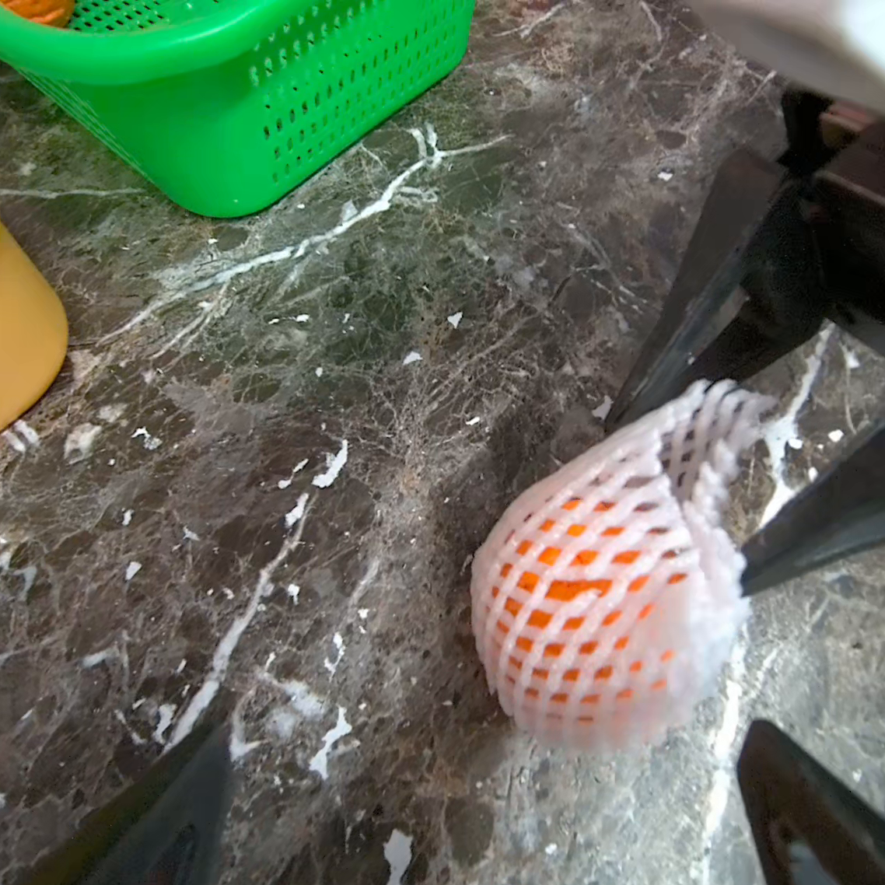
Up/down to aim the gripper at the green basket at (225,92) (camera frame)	Up.
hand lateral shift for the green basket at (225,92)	9.5 cm to the left.
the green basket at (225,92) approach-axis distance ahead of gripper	17.0 cm.
